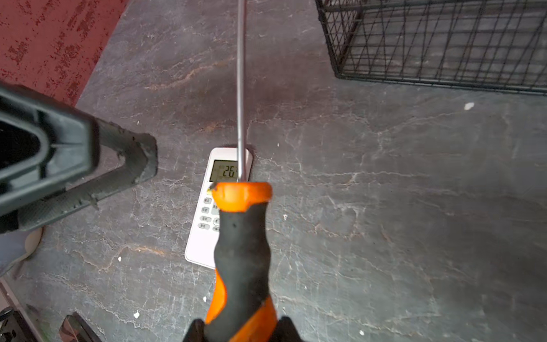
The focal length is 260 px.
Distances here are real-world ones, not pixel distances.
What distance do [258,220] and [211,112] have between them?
0.310 metres

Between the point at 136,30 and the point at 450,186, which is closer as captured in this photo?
the point at 450,186

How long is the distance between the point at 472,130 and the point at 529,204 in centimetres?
6.5

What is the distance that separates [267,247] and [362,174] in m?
0.202

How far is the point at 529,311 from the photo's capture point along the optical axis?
19.3 centimetres

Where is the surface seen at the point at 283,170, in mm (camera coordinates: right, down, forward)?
(8, 0, 292)

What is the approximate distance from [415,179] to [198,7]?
1.436 ft

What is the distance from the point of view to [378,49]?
0.988 feet

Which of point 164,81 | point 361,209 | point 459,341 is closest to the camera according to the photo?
point 459,341

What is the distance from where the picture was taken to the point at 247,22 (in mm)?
399

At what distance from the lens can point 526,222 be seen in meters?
0.212

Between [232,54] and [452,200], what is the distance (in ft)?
1.034

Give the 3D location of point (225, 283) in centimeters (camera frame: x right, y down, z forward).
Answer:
(-1.5, 3.1, 7.4)

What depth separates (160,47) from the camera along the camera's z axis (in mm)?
466

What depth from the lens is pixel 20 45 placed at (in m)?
0.465

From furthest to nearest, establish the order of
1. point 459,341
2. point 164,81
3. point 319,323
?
point 164,81 > point 319,323 > point 459,341

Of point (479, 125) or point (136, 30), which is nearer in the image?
point (479, 125)

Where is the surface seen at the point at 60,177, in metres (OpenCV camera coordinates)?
(-0.063, 0.002, 0.068)

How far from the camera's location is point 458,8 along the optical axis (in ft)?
0.943

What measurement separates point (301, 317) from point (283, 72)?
264mm

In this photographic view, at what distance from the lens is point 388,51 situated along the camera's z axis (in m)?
0.297

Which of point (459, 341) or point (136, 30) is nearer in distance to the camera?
point (459, 341)

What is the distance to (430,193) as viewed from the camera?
238mm
